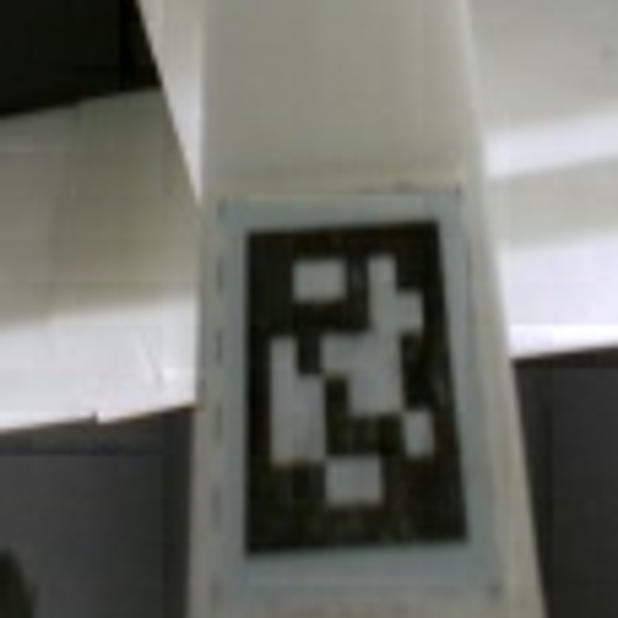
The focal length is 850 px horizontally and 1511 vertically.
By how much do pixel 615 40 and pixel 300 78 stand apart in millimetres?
67

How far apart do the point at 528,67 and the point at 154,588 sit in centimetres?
18.2

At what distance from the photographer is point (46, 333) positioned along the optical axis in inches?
6.34

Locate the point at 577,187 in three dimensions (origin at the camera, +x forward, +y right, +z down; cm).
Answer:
(13.8, 4.3, -1.1)

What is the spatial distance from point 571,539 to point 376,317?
0.657 feet

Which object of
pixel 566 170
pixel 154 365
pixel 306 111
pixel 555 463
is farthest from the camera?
pixel 555 463

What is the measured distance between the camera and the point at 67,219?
165 mm

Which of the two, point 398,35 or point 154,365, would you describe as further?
point 154,365

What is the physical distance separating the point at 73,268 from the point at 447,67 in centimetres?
8.9

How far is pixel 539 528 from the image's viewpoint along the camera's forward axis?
0.257 metres

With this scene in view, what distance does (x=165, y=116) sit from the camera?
0.169 metres

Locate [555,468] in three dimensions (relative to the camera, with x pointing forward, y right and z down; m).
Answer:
(0.239, 0.068, 0.025)

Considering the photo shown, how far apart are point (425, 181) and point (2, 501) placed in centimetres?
19.7

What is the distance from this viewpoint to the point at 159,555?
0.889ft

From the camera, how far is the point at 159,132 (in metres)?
0.168

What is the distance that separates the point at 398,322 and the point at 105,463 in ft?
0.594

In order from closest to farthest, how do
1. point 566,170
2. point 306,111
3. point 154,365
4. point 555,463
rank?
point 306,111 → point 566,170 → point 154,365 → point 555,463

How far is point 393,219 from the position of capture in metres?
0.085

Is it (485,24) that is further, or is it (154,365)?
(154,365)

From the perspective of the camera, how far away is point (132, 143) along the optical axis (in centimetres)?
16.8

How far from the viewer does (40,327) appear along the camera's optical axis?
160 mm

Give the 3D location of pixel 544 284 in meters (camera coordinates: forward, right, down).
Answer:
(0.148, 0.041, -0.002)

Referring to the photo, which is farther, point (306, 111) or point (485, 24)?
point (485, 24)
